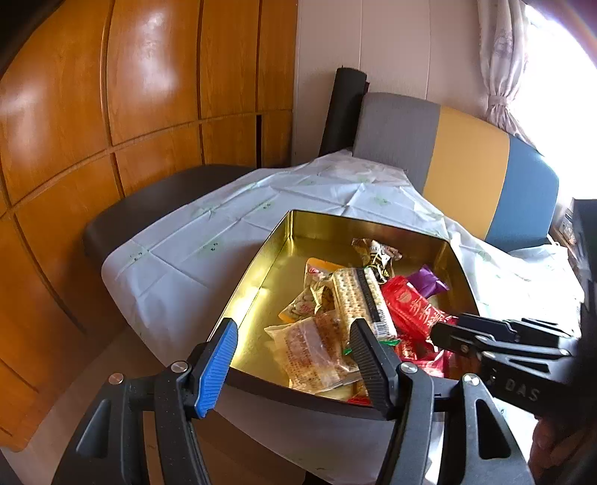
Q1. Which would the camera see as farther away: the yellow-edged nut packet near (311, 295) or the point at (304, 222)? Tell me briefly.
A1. It's the point at (304, 222).

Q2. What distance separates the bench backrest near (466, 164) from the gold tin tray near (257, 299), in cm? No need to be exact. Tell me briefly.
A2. About 102 centimeters.

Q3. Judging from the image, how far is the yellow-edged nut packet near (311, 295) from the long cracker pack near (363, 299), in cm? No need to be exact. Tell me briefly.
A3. My estimate is 7 centimeters.

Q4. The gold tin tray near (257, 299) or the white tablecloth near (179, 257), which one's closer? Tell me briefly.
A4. The gold tin tray is closer to the camera.

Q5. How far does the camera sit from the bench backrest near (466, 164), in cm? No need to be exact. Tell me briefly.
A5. The camera is 72 centimeters from the bench backrest near (466, 164).

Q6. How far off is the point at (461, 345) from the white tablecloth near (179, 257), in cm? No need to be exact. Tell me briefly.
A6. Close to 37 centimeters.

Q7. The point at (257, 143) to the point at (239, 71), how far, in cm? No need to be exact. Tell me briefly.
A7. 42 centimeters

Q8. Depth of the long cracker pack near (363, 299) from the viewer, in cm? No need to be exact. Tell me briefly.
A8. Estimated at 22 centimeters.

